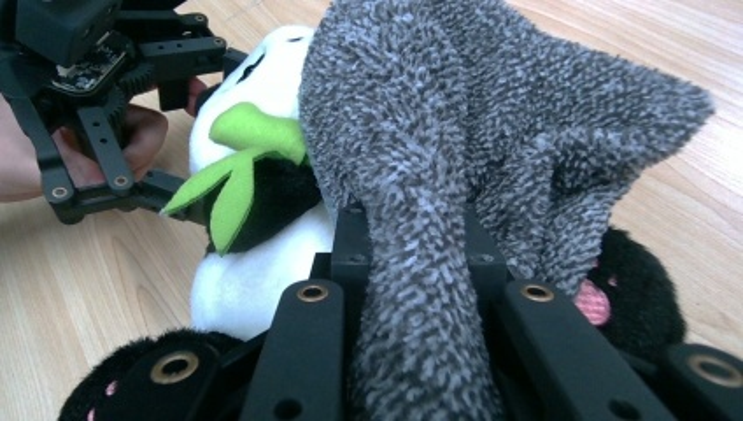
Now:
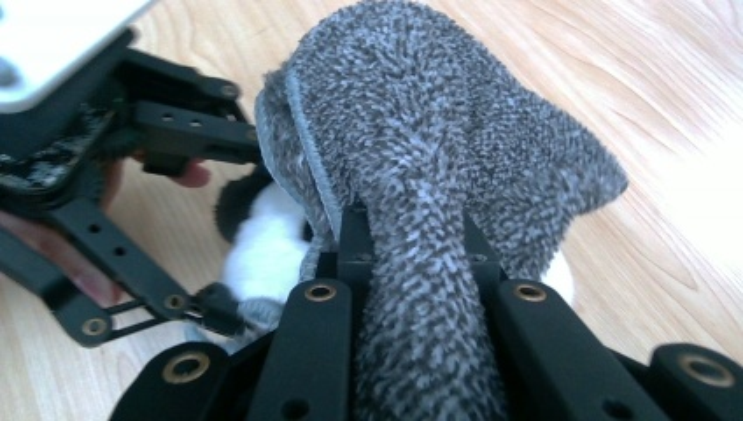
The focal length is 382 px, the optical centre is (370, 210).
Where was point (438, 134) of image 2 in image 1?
moved
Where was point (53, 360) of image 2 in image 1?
[87, 302]
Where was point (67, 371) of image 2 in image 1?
[98, 307]
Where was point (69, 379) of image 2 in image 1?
[100, 313]
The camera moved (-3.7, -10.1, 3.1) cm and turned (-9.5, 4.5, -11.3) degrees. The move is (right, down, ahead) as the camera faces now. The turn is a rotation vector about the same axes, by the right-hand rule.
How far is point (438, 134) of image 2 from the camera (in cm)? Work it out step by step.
In image 1: it moved, so can't triangulate
Depth ≈ 9.4 cm
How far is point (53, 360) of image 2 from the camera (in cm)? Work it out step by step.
In image 1: (87, 302)
Lens distortion: small
With the camera's turn undone = (87, 302) rotated by (9.5, -4.5, 11.3) degrees = (35, 179)
Disparity in y = 179 - 360 = -181 px
Pixels from centre = 179 - 210 = -31 px
Depth = (focal length · move down - pixels from centre · move ahead) / disparity = (382 · (-10.1) - (-31) · 3.1) / (-181) = (-3858.2 - (-96.1)) / (-181) = -3762.1 / (-181) = 20.8 cm
